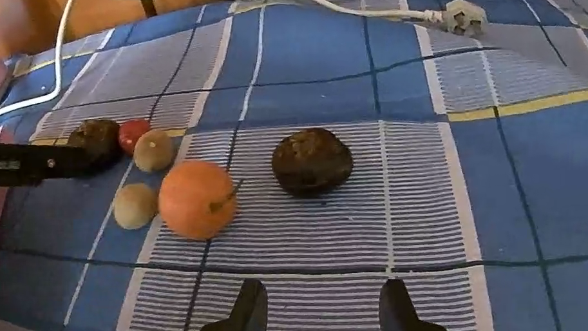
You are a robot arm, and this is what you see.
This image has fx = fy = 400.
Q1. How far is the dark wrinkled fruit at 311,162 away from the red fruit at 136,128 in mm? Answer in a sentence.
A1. The red fruit at 136,128 lies at a distance from the dark wrinkled fruit at 311,162 of about 132 mm.

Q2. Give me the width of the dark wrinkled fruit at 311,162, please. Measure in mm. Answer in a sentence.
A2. To fit around the dark wrinkled fruit at 311,162, the fingers should spread 40 mm.

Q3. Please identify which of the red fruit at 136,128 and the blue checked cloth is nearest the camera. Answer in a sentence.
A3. When the red fruit at 136,128 and the blue checked cloth are compared by distance to the camera, the closer is the blue checked cloth.

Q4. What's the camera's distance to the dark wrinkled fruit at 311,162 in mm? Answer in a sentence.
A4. The estimated depth of the dark wrinkled fruit at 311,162 from the camera is 205 mm.

